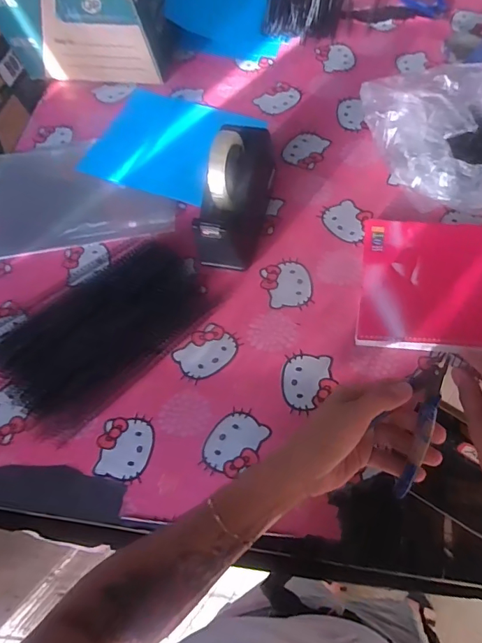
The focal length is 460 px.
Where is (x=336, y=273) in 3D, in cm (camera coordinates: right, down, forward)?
(15.1, -6.9, 68.5)

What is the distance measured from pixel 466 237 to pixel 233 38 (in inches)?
28.09

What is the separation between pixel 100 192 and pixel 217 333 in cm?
35.6

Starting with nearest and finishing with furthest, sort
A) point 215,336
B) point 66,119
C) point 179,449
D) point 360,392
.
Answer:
point 360,392, point 179,449, point 215,336, point 66,119

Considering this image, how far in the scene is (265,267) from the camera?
71.7 centimetres

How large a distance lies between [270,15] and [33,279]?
2.328 feet

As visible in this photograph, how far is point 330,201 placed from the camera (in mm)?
759

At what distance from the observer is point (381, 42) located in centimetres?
94.0

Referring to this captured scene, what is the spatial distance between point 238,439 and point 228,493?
226 mm

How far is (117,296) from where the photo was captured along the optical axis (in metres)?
0.716

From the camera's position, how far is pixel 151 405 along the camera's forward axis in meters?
0.650

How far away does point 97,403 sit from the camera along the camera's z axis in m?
0.666

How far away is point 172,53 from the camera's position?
1.006 metres

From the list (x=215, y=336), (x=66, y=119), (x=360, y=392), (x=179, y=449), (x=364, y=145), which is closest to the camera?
(x=360, y=392)

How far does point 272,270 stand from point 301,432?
388 millimetres

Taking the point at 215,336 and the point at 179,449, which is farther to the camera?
the point at 215,336

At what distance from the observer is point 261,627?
11.24 inches

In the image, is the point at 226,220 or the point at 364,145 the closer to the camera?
the point at 226,220

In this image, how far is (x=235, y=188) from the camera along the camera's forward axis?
2.334 feet

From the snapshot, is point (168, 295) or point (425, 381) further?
point (168, 295)

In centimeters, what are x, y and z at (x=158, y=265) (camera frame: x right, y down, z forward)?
(-11.2, -7.8, 73.3)

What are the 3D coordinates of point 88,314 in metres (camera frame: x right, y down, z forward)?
(-0.205, -0.005, 0.706)

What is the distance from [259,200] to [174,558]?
1.767 feet
